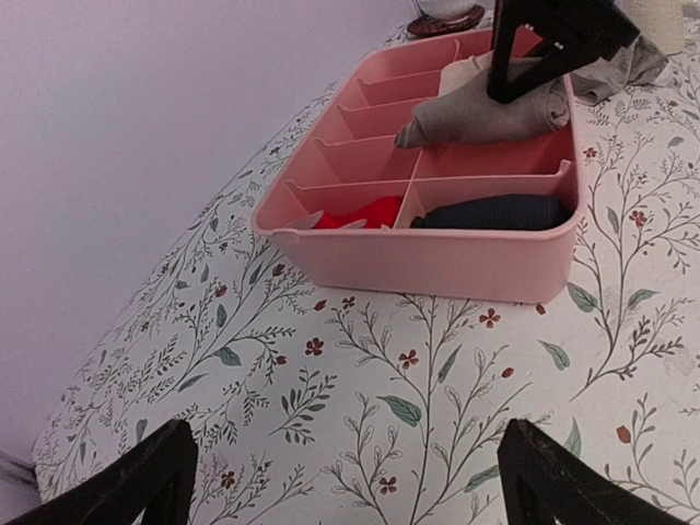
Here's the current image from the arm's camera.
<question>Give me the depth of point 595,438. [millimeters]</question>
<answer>161 mm.</answer>
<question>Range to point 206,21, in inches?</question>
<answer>17.4 in.</answer>
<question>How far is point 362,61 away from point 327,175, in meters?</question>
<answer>0.173 m.</answer>
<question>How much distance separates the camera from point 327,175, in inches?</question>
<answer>13.5 in.</answer>
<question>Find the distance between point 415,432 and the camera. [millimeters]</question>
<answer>214 mm.</answer>
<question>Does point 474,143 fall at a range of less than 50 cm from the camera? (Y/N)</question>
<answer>Y.</answer>
